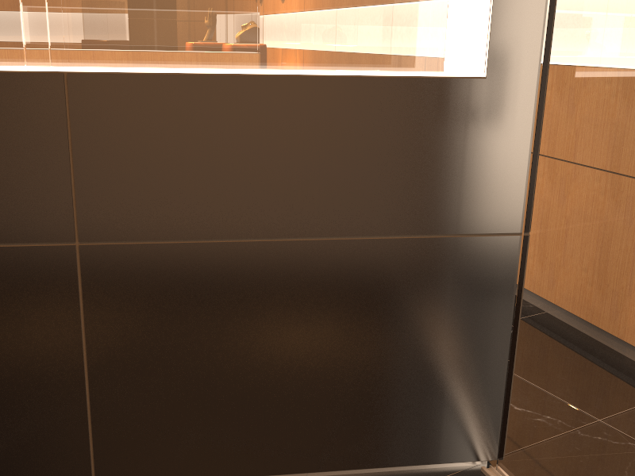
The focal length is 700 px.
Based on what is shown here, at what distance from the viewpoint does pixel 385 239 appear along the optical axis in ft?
7.67

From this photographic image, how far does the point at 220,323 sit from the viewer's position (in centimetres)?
232

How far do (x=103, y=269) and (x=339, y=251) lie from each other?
76 cm

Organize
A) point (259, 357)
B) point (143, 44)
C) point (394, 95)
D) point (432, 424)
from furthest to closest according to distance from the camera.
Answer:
point (432, 424) → point (259, 357) → point (394, 95) → point (143, 44)

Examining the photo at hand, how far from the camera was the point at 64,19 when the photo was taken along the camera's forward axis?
1.99 metres

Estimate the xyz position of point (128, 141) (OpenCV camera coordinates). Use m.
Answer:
(-0.57, -0.29, 2.11)

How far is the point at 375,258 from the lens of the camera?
2.35 metres

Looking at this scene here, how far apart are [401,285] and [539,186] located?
1.81 ft

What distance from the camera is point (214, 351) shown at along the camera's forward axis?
7.68 ft

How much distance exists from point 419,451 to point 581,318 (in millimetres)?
806

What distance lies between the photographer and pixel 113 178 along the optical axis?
7.00 feet

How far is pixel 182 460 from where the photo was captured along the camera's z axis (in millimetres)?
2433

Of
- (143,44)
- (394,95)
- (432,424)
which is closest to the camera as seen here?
(143,44)

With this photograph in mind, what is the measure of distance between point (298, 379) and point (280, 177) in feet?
2.33

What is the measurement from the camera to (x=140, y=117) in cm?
210

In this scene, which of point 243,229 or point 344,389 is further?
point 344,389

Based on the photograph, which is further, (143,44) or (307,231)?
(307,231)

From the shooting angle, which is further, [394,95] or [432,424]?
[432,424]

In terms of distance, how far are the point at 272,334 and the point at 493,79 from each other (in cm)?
109

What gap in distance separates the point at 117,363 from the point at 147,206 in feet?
1.78

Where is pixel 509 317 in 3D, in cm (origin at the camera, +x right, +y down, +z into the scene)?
(67, 28, 250)

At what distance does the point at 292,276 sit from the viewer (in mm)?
2315

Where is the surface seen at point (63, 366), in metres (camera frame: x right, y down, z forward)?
(-0.83, 0.42, 2.27)
